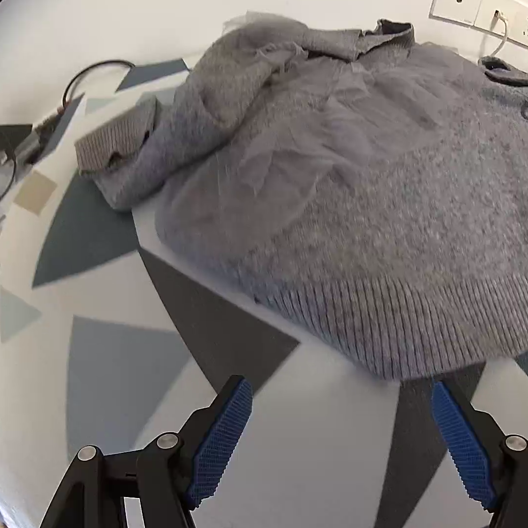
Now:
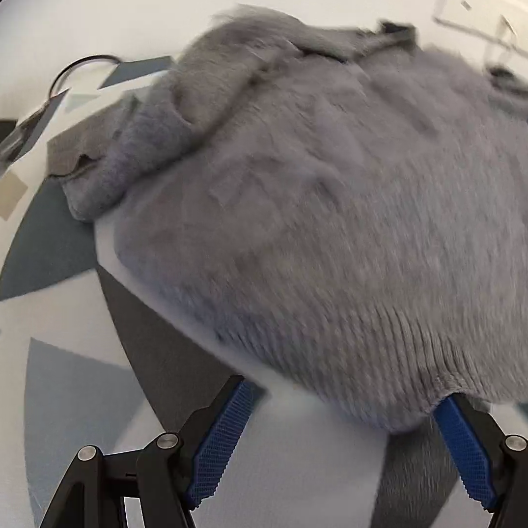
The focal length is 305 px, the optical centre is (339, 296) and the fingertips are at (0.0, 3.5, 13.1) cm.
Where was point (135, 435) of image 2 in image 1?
[180, 393]
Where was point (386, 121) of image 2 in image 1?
[389, 115]
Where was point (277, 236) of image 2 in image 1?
[304, 217]
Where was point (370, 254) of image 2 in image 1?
[381, 229]
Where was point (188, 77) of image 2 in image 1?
[211, 81]
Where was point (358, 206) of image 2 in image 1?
[369, 191]
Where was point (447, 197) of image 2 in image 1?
[445, 181]
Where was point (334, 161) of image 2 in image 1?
[346, 153]
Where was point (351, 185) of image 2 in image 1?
[362, 173]
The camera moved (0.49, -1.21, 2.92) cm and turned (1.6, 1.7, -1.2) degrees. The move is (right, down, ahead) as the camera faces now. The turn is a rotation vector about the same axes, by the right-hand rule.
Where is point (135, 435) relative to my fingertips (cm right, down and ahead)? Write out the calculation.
Same point in image 1: (180, 393)
Lens distortion: too large to triangulate
Depth by eye ~ 9.9 cm
Right of the camera ~ -8.8 cm
Down from the camera ~ 6.0 cm
Offset = (right, down, depth) - fingertips = (-8.8, 6.0, 9.9) - (0.0, 3.5, 13.1) = (-8.8, 2.5, -3.2) cm
Would closing now pinch that exact spot? no
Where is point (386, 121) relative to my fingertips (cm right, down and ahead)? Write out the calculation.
Same point in image 1: (389, 115)
Lens distortion: too large to triangulate
Depth by eye ~ 18.8 cm
Right of the camera ~ 3.3 cm
Down from the camera ~ -12.4 cm
Offset = (right, down, depth) - fingertips = (3.3, -12.4, 18.8) - (0.0, 3.5, 13.1) = (3.3, -15.9, 5.7) cm
Would closing now pinch that exact spot? no
